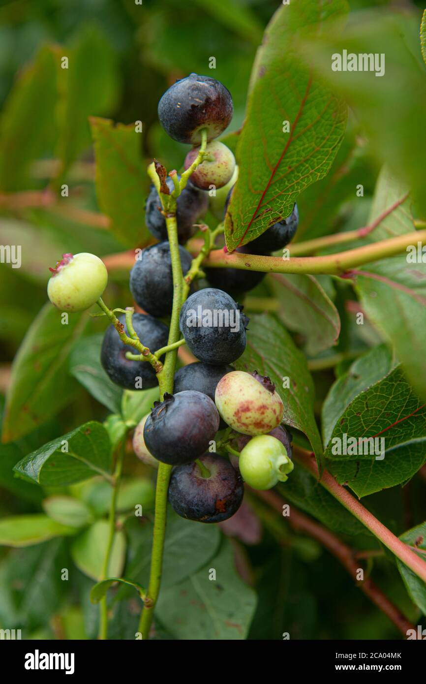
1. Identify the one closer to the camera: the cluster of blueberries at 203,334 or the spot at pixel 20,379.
The cluster of blueberries at 203,334
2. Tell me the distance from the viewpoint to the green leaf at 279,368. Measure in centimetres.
16.7 centimetres
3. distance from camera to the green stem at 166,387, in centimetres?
14.8 centimetres
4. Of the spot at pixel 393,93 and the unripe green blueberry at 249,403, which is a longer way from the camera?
The unripe green blueberry at 249,403
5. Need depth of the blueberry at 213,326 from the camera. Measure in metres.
0.144 metres
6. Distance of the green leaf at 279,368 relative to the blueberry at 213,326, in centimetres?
2.8 centimetres
